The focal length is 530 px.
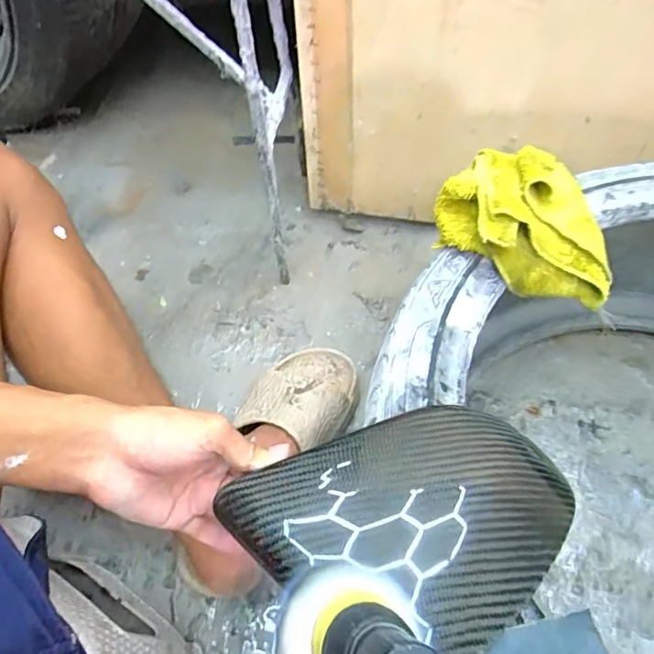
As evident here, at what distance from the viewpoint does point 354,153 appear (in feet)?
2.389

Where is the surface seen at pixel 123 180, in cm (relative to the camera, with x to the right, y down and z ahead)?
(-35.5, -25.5, 91.9)

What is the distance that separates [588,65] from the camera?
56.4 centimetres

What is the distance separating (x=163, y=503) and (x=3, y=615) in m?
0.112

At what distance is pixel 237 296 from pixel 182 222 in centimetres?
18.3

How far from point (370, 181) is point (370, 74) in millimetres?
150

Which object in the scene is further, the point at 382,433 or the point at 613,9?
the point at 613,9

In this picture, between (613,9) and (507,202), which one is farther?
(613,9)

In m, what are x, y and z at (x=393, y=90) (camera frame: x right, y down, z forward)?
(0.081, -0.288, 0.641)

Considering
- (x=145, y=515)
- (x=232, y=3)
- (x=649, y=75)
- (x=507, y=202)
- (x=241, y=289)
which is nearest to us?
(x=145, y=515)

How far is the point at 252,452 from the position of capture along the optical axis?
0.365m

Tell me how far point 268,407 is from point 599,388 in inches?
15.53

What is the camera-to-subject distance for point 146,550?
569 millimetres

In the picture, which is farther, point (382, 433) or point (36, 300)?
point (36, 300)

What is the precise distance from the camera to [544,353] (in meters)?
0.660

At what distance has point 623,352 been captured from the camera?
66.0 cm

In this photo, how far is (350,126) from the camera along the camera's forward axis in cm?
69.8

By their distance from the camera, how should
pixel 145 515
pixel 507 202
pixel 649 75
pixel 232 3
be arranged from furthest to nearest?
pixel 649 75
pixel 232 3
pixel 507 202
pixel 145 515

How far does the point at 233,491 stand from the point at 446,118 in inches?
20.18

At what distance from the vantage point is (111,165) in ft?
3.060

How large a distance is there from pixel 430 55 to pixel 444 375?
396 millimetres

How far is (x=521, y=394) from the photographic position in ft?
2.077

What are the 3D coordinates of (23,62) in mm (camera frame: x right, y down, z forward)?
(-478, -416, 829)
